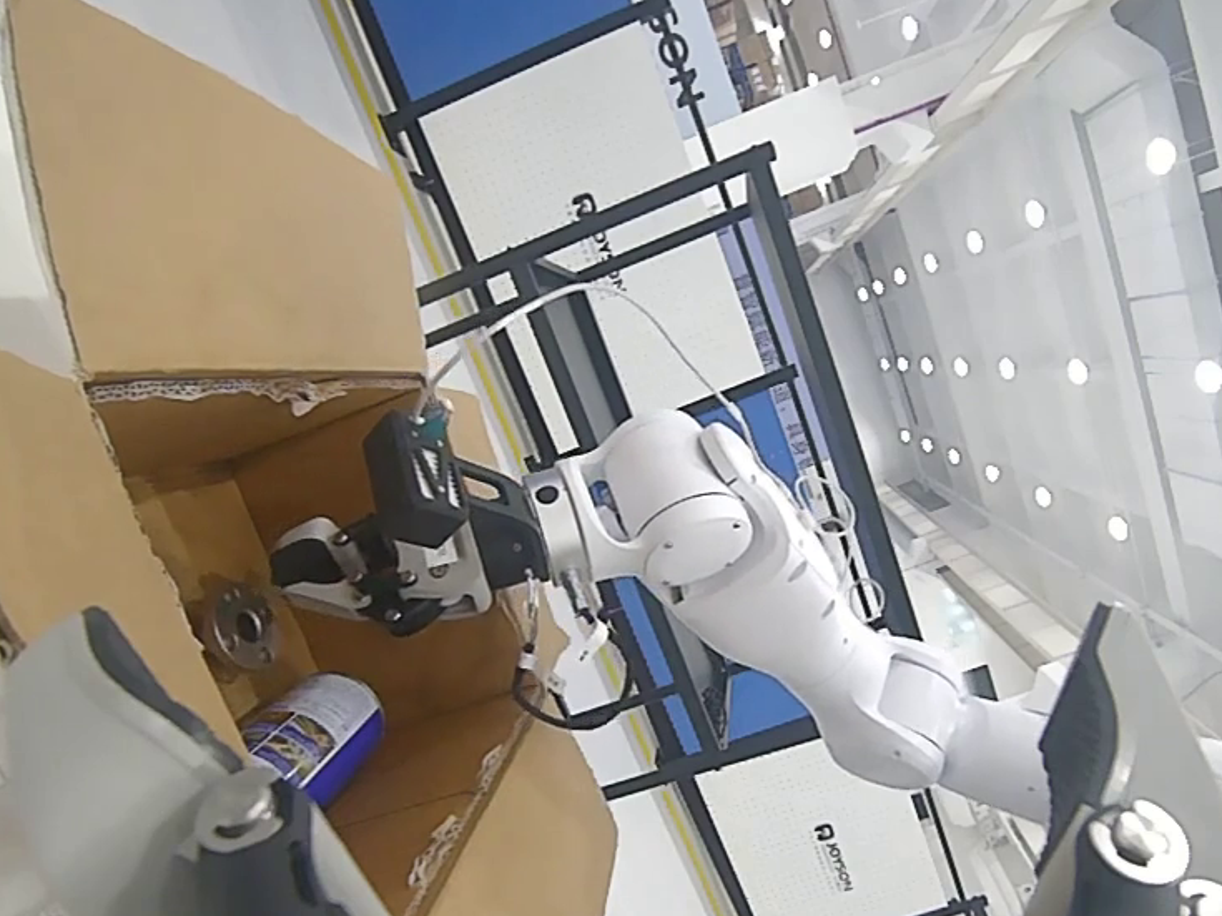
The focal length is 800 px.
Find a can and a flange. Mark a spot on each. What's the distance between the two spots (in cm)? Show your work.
Can: pixel (313, 723), depth: about 44.7 cm
Flange: pixel (243, 629), depth: about 48.9 cm
Gap across the image: about 8.2 cm
Depth gap = 48.9 - 44.7 = 4.2 cm
Distance = sqrt(gap across the image^2 + depth gap^2) = sqrt(8.2^2 + 4.2^2) = 9.2 cm
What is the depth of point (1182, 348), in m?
4.981
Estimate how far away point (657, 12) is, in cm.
284.0
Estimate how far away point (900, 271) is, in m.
6.477
